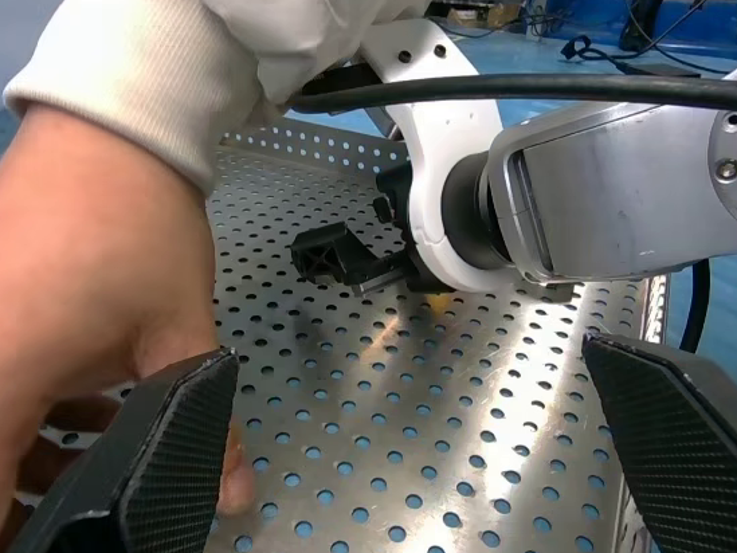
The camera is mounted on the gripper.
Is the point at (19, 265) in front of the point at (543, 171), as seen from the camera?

yes

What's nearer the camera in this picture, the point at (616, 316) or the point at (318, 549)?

the point at (318, 549)

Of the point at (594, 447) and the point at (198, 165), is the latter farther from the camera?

no

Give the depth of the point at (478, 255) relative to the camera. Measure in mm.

200 mm

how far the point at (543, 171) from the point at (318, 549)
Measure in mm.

142 mm

